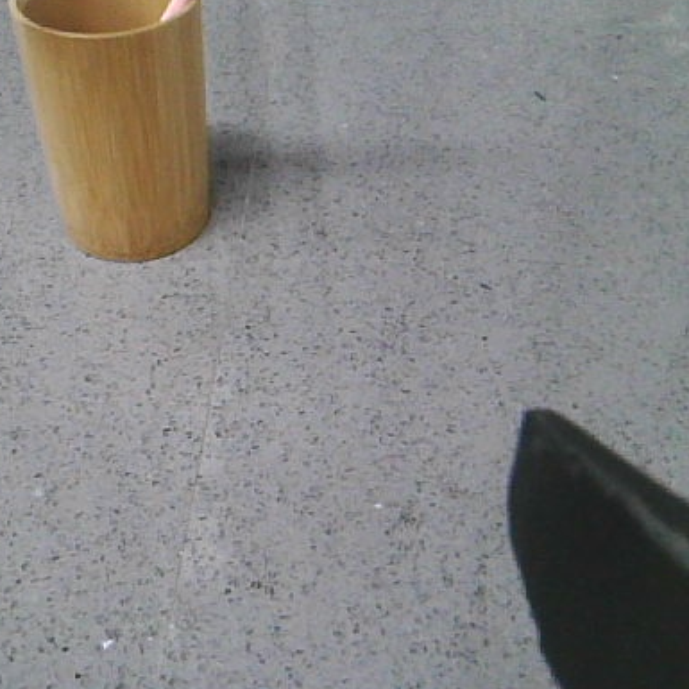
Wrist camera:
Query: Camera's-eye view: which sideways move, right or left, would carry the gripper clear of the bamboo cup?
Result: right
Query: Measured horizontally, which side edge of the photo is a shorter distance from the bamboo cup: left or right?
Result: left
